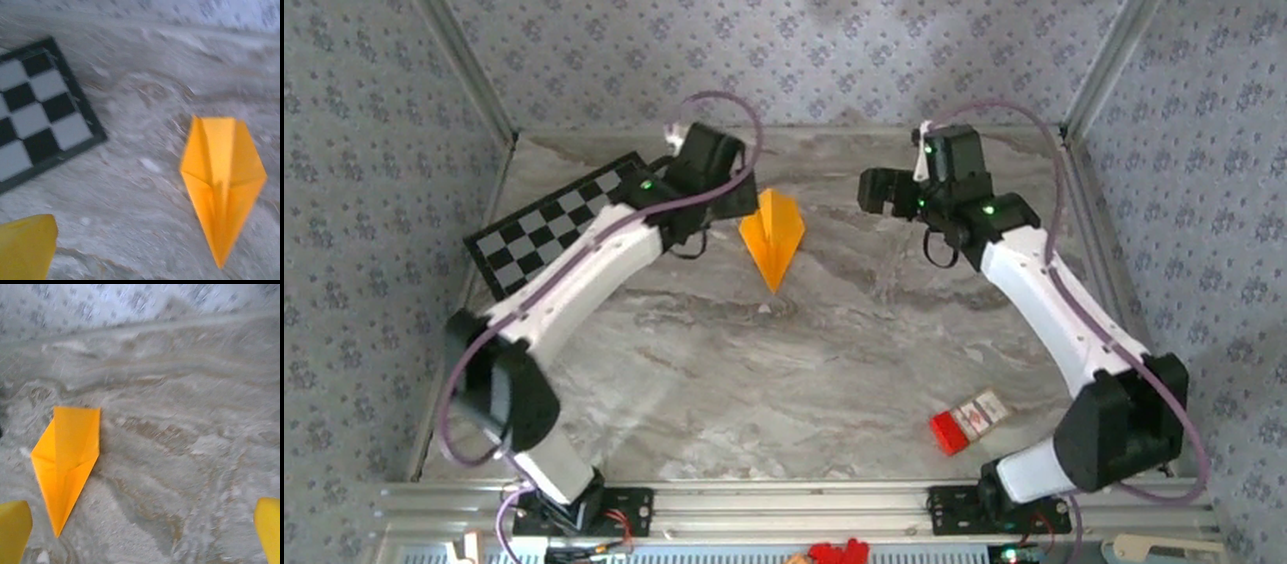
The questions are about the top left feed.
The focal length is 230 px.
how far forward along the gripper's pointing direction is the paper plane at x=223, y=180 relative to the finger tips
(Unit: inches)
7.0 in
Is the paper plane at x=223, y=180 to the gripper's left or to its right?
right
